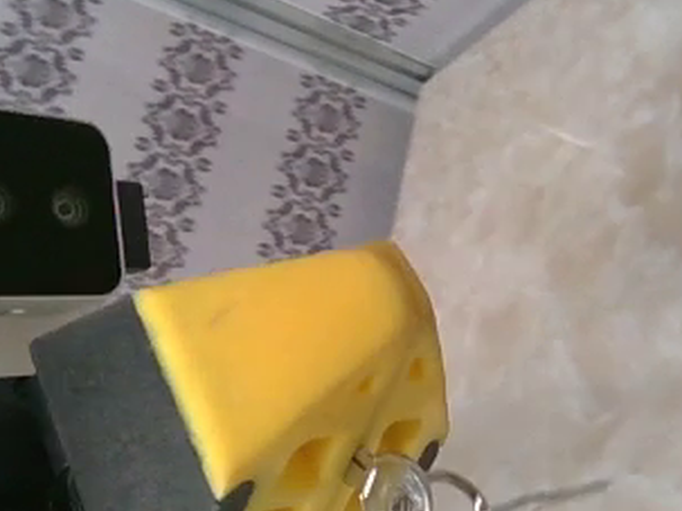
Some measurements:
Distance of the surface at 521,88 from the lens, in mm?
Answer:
The depth is 660 millimeters.
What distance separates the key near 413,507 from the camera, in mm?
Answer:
Roughly 147 millimeters from the viewpoint.
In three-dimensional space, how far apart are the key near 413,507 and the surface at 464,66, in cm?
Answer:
Roughly 67.0 centimeters.
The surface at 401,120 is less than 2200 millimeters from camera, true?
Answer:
yes
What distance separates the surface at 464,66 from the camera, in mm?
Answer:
It's about 776 millimeters away.
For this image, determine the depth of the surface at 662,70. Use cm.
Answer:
The camera is 49.8 centimeters from the surface at 662,70.
